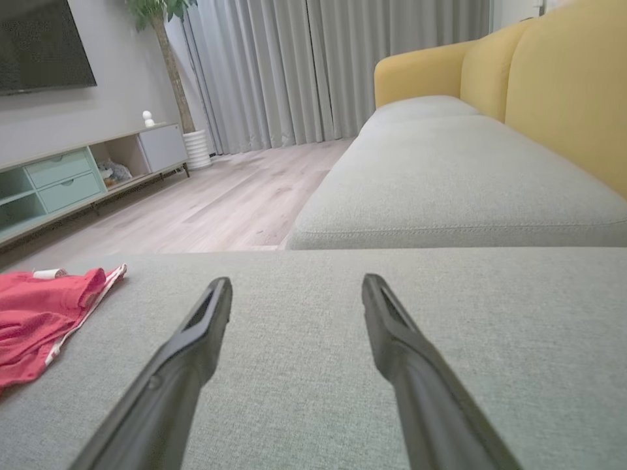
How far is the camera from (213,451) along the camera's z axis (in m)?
0.171

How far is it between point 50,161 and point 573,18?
2.416m

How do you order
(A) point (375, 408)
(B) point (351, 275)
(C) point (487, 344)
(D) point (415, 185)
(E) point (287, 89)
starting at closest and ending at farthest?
(A) point (375, 408) → (C) point (487, 344) → (B) point (351, 275) → (D) point (415, 185) → (E) point (287, 89)

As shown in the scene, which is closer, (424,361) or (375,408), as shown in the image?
(424,361)

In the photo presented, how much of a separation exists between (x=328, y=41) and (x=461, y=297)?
3.644 m

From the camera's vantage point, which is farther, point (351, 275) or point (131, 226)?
point (131, 226)

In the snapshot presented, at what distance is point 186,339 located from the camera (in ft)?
0.255

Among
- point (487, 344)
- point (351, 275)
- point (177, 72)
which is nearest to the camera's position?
point (487, 344)

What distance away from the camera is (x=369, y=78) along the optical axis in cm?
340.2

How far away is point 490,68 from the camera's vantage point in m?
1.522

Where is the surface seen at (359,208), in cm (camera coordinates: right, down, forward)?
(8.1, -4.6, 58.8)

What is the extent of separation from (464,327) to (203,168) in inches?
138.53

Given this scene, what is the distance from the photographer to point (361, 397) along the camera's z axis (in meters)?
0.190

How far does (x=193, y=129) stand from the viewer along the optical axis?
333.0cm

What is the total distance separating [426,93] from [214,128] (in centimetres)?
248.3

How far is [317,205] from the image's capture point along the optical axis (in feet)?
2.121

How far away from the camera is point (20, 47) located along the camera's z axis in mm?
1875

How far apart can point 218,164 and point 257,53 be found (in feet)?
4.027

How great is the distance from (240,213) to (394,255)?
1.559 metres

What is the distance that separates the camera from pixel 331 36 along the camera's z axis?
3.317 m

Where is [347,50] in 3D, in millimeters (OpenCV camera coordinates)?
(326, -1815, 3340)

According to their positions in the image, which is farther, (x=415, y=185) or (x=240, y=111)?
(x=240, y=111)

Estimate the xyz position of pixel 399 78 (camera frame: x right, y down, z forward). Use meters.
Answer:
(0.645, -1.183, 2.571)
